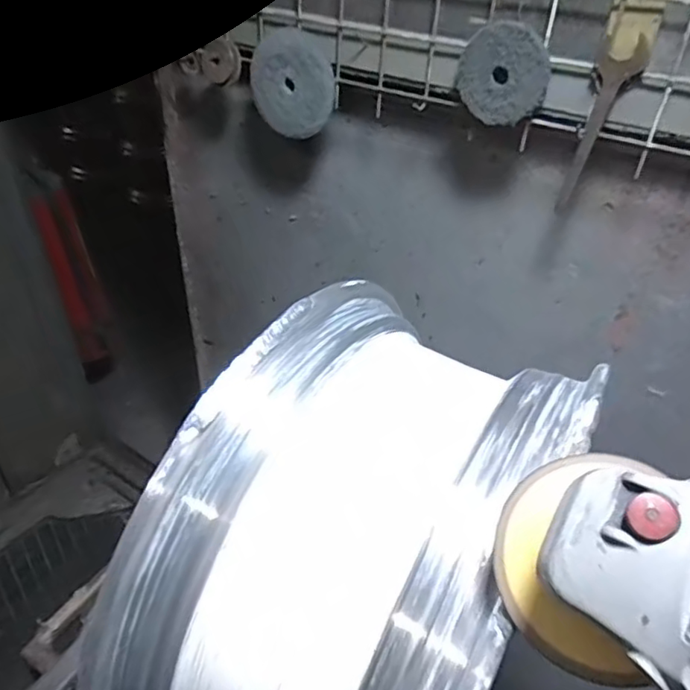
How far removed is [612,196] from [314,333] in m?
0.38

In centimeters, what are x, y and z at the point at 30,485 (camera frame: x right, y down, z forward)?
(-78.4, 35.1, 147.5)

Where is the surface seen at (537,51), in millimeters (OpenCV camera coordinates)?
(171, -260, 523)

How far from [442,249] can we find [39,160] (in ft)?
3.17

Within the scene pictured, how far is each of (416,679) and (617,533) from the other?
137mm

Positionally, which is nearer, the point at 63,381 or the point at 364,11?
the point at 364,11

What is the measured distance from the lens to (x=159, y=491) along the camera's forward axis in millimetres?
334

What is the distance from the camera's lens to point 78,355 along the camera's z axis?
1.46 meters

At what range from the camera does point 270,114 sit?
27.41 inches

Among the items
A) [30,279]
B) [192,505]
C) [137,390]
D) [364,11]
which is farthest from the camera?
[137,390]

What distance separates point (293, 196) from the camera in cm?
82.0

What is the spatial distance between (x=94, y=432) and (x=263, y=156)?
3.355 ft

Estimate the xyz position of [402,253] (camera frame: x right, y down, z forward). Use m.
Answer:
(0.076, -0.119, 0.773)

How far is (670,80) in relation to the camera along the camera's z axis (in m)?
0.49

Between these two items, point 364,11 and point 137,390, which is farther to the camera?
point 137,390

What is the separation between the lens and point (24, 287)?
1.29m

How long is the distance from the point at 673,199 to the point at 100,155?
8.412ft

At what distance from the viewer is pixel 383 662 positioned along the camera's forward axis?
288 millimetres

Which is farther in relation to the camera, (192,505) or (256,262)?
(256,262)

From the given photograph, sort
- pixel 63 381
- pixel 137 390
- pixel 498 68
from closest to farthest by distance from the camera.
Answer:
pixel 498 68 < pixel 63 381 < pixel 137 390

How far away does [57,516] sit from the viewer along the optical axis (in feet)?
4.72

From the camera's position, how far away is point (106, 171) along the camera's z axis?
2660 millimetres
